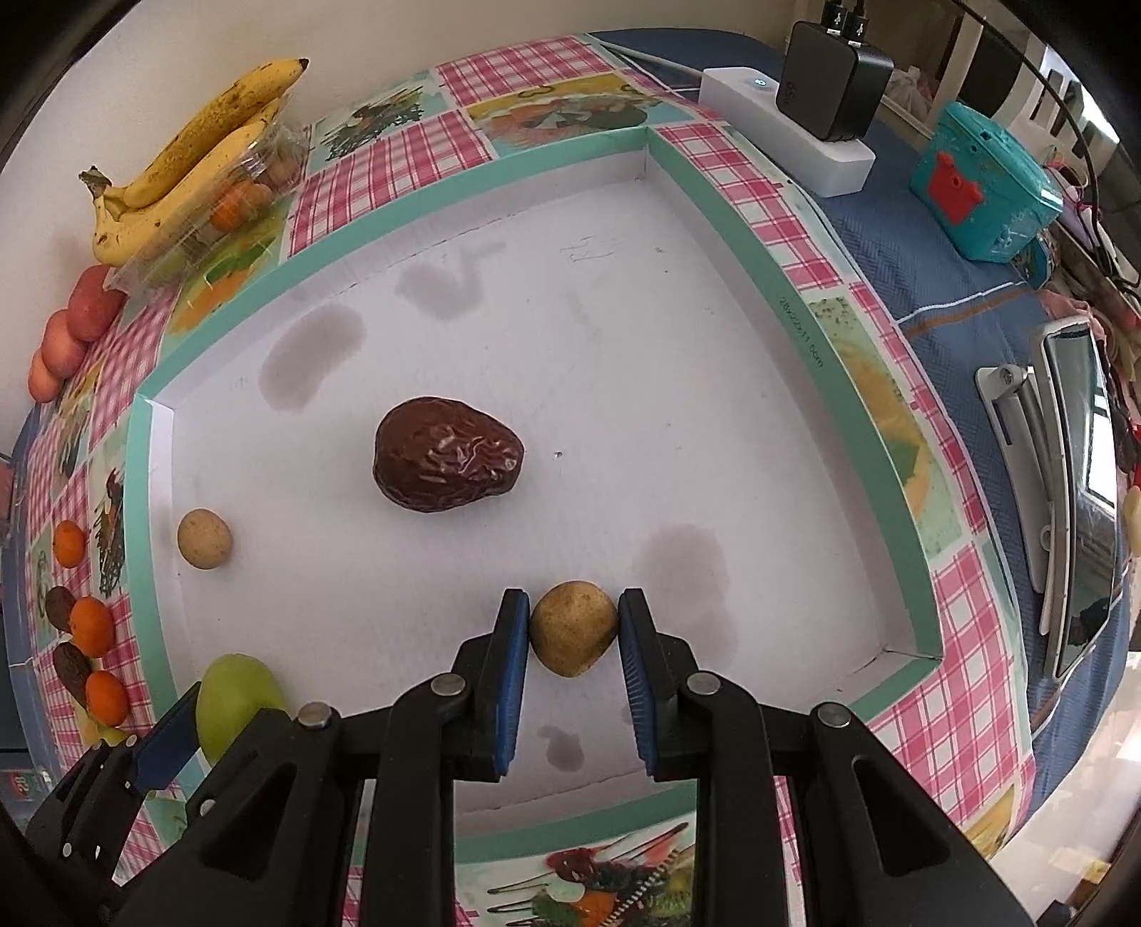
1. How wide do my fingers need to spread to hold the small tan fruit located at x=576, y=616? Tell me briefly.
Somewhere near 2.6 cm.
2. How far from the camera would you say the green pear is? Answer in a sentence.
Its depth is about 10.8 cm.
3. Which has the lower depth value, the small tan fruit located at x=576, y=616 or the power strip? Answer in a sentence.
That would be the small tan fruit.
